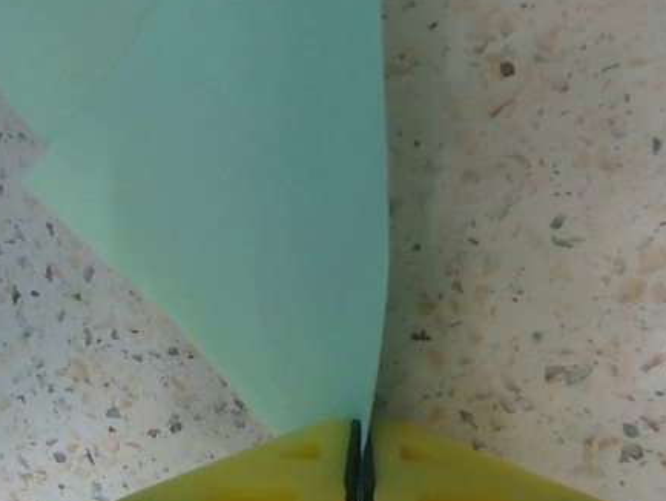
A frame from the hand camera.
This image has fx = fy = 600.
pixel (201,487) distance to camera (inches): 2.7
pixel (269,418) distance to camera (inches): 4.0
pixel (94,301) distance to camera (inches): 4.2
